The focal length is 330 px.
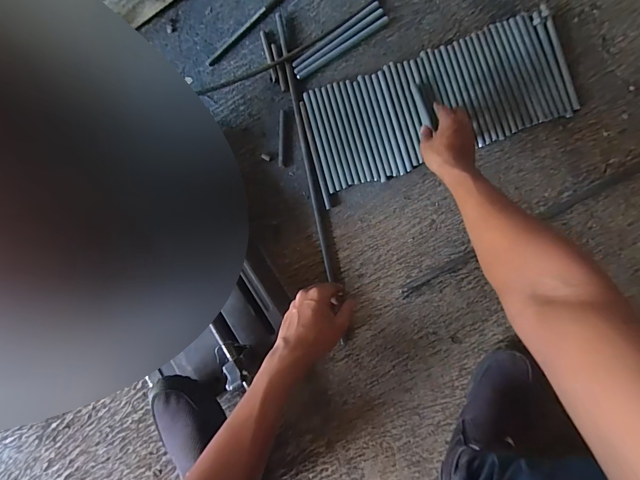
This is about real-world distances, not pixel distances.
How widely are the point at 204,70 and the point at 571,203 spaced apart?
28.98 inches

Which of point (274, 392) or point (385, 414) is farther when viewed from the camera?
point (385, 414)

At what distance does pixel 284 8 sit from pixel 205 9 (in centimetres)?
17.1

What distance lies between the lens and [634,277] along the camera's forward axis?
54.5 cm

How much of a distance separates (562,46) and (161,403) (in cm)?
88.9

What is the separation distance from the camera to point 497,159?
1.923ft

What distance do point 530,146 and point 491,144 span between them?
69 millimetres

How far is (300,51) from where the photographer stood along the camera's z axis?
64.5cm

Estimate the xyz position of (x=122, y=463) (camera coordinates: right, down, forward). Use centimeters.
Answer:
(-36.8, 41.6, 61.1)

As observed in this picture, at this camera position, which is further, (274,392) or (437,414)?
(437,414)

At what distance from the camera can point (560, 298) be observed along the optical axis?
0.278m

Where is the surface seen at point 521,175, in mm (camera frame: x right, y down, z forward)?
(355, -113, 579)

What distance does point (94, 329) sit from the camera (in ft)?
2.066

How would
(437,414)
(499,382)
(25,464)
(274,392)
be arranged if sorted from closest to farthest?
(274,392)
(499,382)
(437,414)
(25,464)

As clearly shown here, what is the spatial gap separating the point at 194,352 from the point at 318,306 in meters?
0.274

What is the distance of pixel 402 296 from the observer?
58.5cm

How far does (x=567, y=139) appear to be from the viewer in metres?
0.577

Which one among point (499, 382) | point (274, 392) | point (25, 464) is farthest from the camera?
point (25, 464)

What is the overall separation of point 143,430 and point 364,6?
2.988 ft

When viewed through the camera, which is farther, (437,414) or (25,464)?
(25,464)

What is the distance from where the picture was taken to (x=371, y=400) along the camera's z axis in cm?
57.2

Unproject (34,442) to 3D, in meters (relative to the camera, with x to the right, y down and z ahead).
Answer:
(-0.543, 0.386, 0.626)

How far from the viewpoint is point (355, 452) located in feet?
1.864
